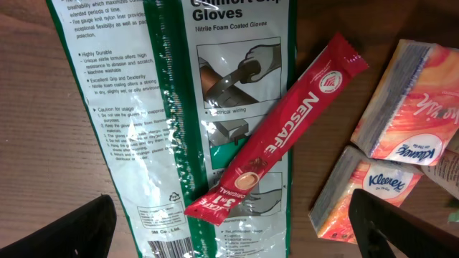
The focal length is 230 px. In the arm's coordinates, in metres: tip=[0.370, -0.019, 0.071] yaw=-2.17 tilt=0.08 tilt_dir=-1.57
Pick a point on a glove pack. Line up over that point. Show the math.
Glove pack: pixel (143, 107)
Going straight down, the gripper lands at: (221, 142)
Error right in the picture ≈ -0.048 m
Error up in the picture ≈ 0.026 m
Picture right, in the arm's axes = (cos(yaw), sin(yaw)) = (cos(-2.17), sin(-2.17)) = (-0.564, -0.826)
Picture up, in the arm's axes = (-sin(yaw), cos(yaw)) = (0.826, -0.564)
Move = error right · picture right + error up · picture up = -0.048 · (-0.564, -0.826) + 0.026 · (0.826, -0.564) = (0.049, 0.025) m
New position = tip + move = (0.370, -0.019) + (0.049, 0.025) = (0.419, 0.006) m
Distance to move = √(0.049² + 0.025²) = 0.055 m
Lined up to begin with (within 0.02 m)? 0.055 ≥ 0.02, so no
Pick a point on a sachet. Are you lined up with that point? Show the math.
Sachet: pixel (276, 136)
Going straight down, the gripper lands at: (221, 142)
Error right in the picture ≈ 0.035 m
Error up in the picture ≈ 0.006 m
Picture right, in the arm's axes = (cos(yaw), sin(yaw)) = (cos(-2.17), sin(-2.17)) = (-0.564, -0.826)
Picture up, in the arm's axes = (-sin(yaw), cos(yaw)) = (0.826, -0.564)
Move = error right · picture right + error up · picture up = 0.035 · (-0.564, -0.826) + 0.006 · (0.826, -0.564) = (-0.015, -0.032) m
New position = tip + move = (0.370, -0.019) + (-0.015, -0.032) = (0.355, -0.051) m
Distance to move = √((-0.015)² + (-0.032)²) = 0.035 m
Lined up (within 0.02 m)? 0.035 ≥ 0.02, so no
